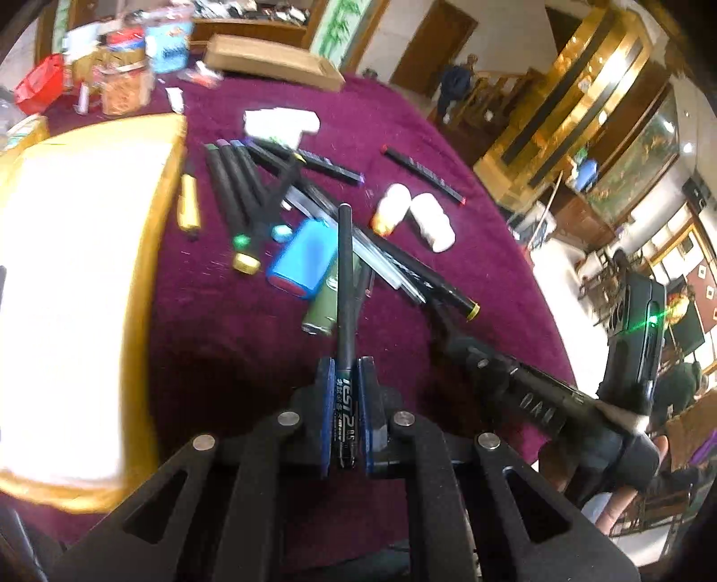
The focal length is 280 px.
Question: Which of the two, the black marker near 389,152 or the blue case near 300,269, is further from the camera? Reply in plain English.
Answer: The black marker.

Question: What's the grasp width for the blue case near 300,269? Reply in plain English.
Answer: Looks like 37 mm.

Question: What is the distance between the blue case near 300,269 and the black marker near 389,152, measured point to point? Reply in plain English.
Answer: Somewhere around 277 mm.

